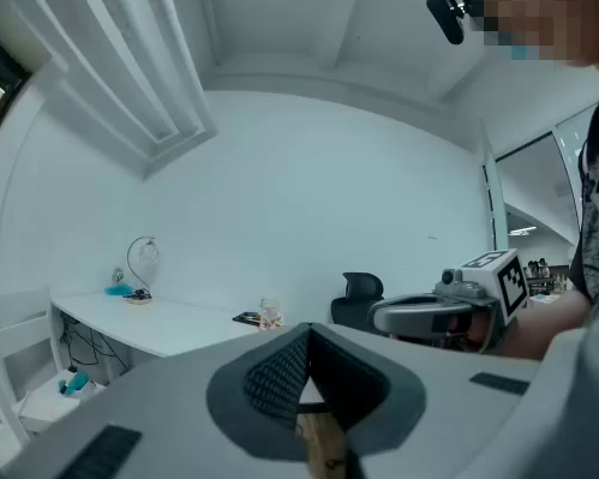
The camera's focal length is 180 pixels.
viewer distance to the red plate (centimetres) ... can't see any red plate
